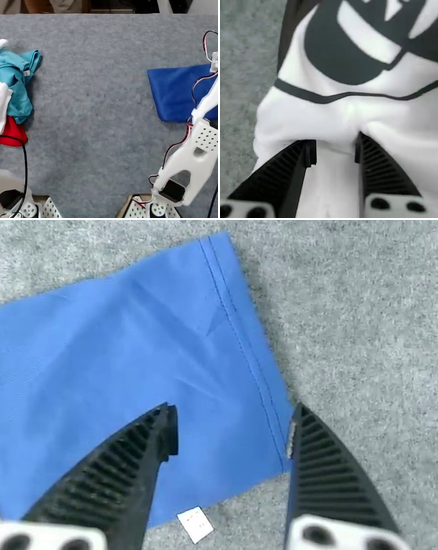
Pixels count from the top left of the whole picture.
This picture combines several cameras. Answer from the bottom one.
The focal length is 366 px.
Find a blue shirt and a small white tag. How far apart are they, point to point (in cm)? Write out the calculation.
Blue shirt: pixel (107, 361), depth: about 21.4 cm
Small white tag: pixel (194, 524), depth: about 22.0 cm
Difference across the image: about 10.9 cm
Depth difference = 22.0 - 21.4 = 0.6 cm
Distance = sqrt(difference across the image^2 + depth difference^2) = sqrt(10.9^2 + 0.6^2) = 10.9 cm
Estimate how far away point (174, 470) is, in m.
0.218
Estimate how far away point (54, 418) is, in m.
0.212
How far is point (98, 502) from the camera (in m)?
0.089
